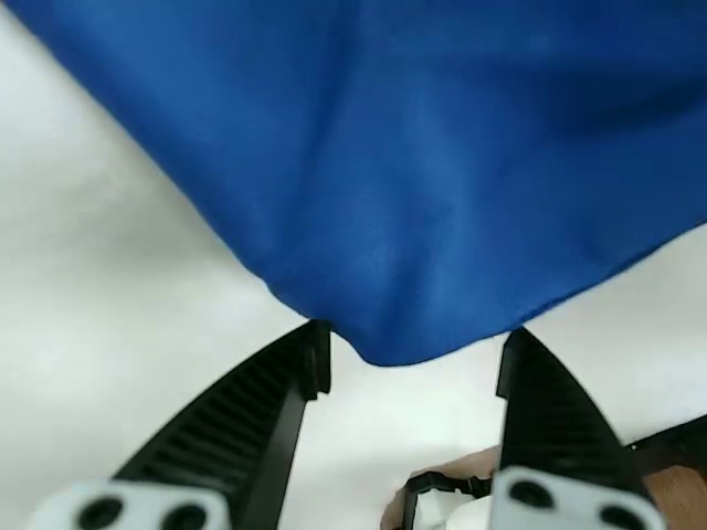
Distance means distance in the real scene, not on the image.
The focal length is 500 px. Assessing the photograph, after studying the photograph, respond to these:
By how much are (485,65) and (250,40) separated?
5.7cm

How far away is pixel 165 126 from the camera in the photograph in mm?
119

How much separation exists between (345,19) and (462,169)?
0.052 metres

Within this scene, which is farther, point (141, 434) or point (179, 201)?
point (141, 434)

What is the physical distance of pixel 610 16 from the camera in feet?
0.392

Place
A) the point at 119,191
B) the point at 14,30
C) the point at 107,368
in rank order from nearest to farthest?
the point at 14,30
the point at 119,191
the point at 107,368

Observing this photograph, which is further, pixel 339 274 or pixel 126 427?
pixel 126 427

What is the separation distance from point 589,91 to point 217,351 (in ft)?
0.455

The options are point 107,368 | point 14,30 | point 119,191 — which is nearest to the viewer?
point 14,30

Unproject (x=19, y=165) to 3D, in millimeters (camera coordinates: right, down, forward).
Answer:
(-82, -25, 123)

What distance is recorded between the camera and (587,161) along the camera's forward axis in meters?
0.145

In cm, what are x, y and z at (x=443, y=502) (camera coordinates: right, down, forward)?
(4.5, 11.8, 25.0)

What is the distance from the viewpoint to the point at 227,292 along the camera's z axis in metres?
0.156

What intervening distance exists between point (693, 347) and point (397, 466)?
0.458 feet

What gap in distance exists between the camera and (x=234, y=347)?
17.2 centimetres

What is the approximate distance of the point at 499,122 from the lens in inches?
5.29

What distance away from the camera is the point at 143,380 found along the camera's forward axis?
0.579ft

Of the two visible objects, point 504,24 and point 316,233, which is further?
point 316,233

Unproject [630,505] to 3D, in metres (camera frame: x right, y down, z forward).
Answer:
(0.040, 0.035, 0.072)

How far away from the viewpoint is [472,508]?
23.8 cm

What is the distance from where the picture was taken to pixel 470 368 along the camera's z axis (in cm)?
19.9

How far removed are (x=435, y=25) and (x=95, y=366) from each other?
14.8cm
